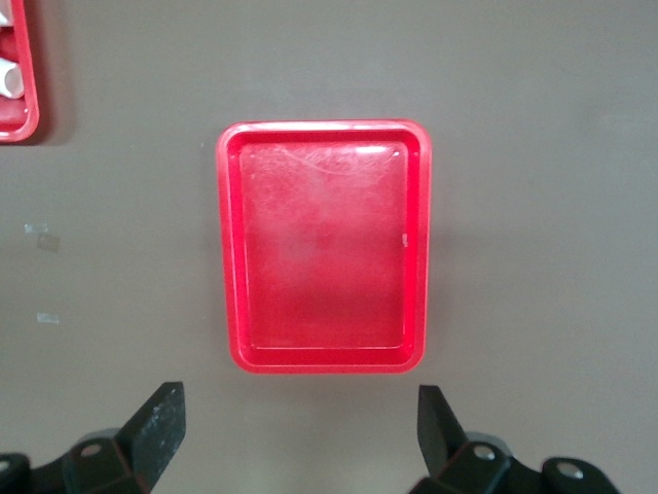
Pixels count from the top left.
Input: farther from camera: the tray at 324,129 or the spot at pixel 380,394? Format: JSON
Output: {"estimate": "spot at pixel 380,394"}
Input: What's the 3D distance the spot at pixel 633,328 to the spot at pixel 614,435? Use cm. Format: JSON
Output: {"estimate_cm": 17.0}
Input: For this image, determine the depth of the spot at pixel 329,106. Use cm. Format: JSON
Output: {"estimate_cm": 50.6}
Input: Guess how far the spot at pixel 520,40 is from the lens. Use cm. Format: JSON
Output: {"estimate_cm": 48.5}
Input: Along the viewing direction, how far away is the spot at pixel 466,346? Use cm. Format: JSON
Output: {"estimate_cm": 56.5}
